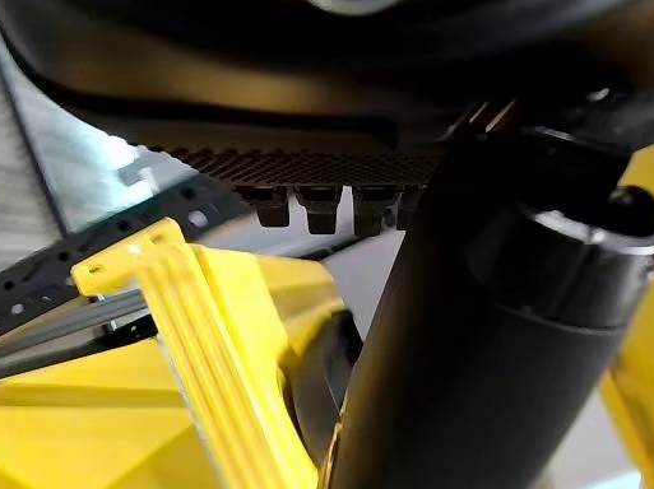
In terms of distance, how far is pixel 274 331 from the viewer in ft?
1.237

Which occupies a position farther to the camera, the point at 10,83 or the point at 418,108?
the point at 10,83

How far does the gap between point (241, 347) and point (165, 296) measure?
0.235 feet

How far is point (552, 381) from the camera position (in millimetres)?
62

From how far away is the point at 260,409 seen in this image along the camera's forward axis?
296mm

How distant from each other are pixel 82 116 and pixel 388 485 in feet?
0.294

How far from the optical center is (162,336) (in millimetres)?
305

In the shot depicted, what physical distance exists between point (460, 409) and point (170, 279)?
0.284m

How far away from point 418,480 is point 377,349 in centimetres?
2.8

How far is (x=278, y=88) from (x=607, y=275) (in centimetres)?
5.3

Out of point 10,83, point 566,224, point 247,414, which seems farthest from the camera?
point 10,83

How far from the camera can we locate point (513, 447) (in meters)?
0.068

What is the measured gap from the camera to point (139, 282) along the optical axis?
314 millimetres

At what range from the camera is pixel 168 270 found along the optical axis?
0.311m

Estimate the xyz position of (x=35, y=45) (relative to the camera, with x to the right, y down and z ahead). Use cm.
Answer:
(-3.9, -2.7, 5.5)

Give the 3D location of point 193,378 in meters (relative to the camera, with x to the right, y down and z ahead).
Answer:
(-0.102, 0.102, 0.295)

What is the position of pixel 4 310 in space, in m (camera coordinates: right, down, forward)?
(-0.277, 0.057, 0.345)

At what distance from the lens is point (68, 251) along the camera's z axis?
1.124ft

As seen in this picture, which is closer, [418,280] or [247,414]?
[418,280]

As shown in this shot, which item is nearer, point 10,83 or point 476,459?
point 476,459

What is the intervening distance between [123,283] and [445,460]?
308 mm

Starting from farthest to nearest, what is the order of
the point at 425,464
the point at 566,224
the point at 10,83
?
the point at 10,83 → the point at 425,464 → the point at 566,224

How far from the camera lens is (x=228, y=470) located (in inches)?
11.21
